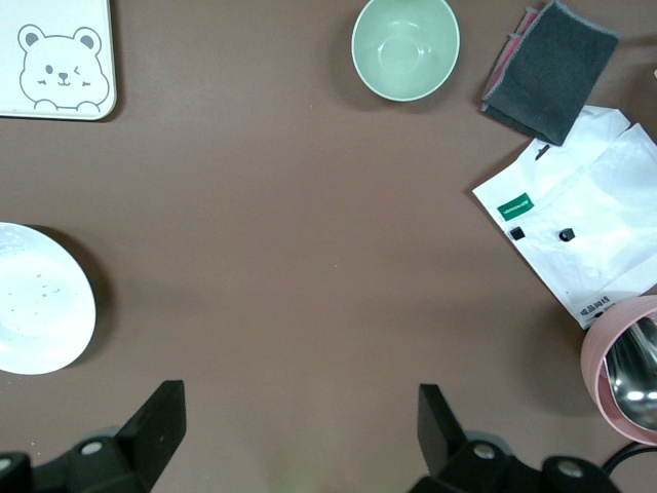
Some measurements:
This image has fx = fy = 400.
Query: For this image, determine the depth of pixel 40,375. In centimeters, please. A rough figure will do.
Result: 61 centimeters
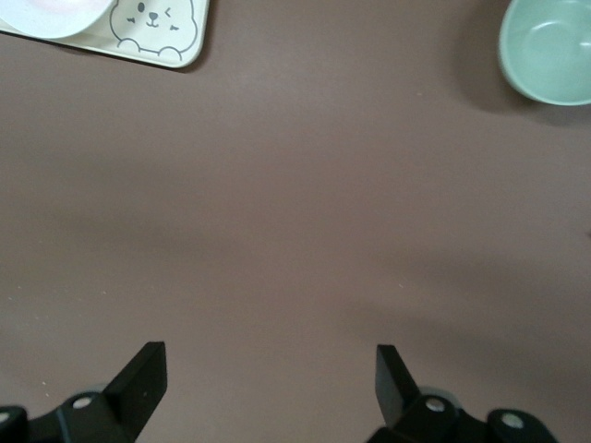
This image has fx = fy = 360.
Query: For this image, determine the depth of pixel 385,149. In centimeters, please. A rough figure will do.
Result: 39 centimeters
